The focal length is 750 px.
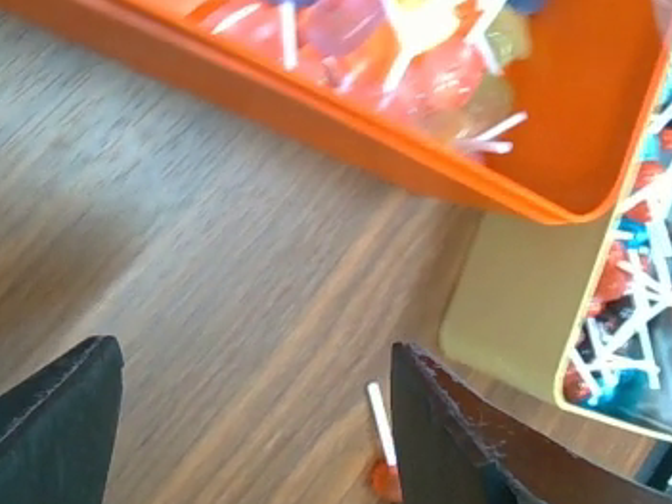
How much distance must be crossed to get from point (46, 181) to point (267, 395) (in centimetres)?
9.6

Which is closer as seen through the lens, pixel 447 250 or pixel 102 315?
pixel 102 315

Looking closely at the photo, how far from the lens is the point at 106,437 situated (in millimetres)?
132

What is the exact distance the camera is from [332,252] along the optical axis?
235mm

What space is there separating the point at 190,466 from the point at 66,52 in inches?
4.80

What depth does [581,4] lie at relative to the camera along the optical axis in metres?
0.25

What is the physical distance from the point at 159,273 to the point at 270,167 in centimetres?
4.4

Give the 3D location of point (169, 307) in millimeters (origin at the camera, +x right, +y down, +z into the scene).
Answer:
(-46, 15, 203)

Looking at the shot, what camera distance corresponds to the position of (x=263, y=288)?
0.22 metres

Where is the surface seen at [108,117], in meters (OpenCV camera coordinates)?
(-0.056, -0.033, 0.181)

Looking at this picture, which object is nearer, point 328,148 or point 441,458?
point 441,458

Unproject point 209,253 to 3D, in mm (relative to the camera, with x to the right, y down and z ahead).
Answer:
(-35, 0, 207)

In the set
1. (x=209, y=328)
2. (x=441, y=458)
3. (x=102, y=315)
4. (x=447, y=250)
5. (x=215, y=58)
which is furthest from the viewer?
(x=447, y=250)

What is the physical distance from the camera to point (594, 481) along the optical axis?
82mm

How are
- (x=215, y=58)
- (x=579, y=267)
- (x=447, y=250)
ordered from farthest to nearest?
(x=447, y=250) → (x=579, y=267) → (x=215, y=58)

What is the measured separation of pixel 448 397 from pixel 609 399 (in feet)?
0.77

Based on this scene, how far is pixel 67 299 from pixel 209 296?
4.1cm

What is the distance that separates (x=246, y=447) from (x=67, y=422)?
5.03 inches

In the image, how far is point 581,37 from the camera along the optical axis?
24.7 centimetres

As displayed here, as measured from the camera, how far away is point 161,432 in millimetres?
210

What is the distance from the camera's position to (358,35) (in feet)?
0.69

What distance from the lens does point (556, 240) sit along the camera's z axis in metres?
0.25
